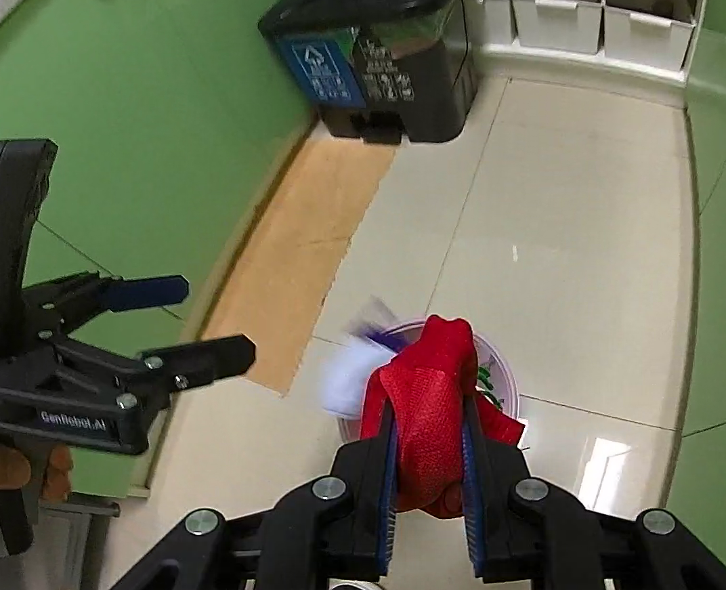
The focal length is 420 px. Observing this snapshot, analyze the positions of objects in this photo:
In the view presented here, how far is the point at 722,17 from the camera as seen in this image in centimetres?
38.5

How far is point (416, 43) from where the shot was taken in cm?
65.8

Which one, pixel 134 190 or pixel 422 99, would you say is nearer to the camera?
pixel 134 190

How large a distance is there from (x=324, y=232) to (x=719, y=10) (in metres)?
0.93

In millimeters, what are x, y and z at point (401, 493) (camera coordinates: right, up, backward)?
(8, -50, -96)

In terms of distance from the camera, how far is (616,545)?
0.182ft

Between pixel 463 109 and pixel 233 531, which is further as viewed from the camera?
pixel 463 109

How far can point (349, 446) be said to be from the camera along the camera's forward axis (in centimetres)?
9.3

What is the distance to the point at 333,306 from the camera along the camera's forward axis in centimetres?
80.2

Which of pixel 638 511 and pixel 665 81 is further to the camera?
pixel 665 81

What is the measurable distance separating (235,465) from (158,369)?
0.69 meters

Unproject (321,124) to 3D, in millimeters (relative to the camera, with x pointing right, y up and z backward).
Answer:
(-124, 460, -1065)

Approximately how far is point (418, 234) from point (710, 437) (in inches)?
24.51

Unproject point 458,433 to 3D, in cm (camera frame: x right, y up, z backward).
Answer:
(2.3, -3.4, -9.7)

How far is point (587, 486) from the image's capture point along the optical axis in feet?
1.67

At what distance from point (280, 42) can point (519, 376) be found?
80.7 cm

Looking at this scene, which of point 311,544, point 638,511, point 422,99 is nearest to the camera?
point 311,544

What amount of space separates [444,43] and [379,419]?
30.42 inches

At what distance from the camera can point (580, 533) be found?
5.6 cm

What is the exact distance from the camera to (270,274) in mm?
892

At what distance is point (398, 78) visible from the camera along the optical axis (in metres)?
0.75

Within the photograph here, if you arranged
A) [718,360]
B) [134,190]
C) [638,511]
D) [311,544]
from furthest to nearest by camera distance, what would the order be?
1. [134,190]
2. [638,511]
3. [718,360]
4. [311,544]

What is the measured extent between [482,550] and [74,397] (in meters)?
0.14
